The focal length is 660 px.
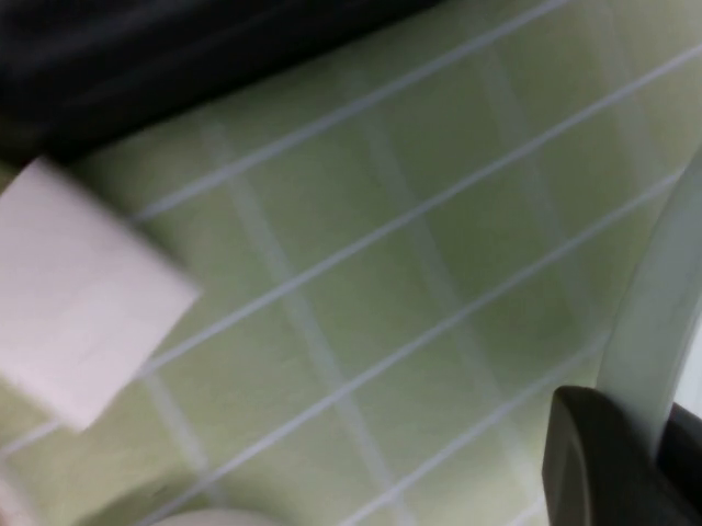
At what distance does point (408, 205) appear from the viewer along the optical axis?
25.0 cm

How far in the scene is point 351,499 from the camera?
24.2 centimetres

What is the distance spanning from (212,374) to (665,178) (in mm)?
213

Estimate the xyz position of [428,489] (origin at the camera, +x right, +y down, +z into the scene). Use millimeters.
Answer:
(31, 83, 253)

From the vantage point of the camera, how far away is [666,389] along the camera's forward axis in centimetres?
9.3

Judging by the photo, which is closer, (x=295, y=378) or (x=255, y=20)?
(x=255, y=20)

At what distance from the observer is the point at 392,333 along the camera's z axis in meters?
0.248

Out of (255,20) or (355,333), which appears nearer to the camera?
(255,20)

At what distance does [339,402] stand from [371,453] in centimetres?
2.3

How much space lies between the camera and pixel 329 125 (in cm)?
23.8

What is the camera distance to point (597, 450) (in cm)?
8.9

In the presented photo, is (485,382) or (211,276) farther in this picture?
(485,382)

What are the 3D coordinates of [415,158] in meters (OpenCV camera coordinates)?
(0.026, -0.043, 0.251)

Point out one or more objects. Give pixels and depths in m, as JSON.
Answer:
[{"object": "white block", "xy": [79, 287], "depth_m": 0.181}]

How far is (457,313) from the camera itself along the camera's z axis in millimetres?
258

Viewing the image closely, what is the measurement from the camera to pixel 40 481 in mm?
204

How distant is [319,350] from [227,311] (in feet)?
0.119

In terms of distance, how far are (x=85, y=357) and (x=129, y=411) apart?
39mm
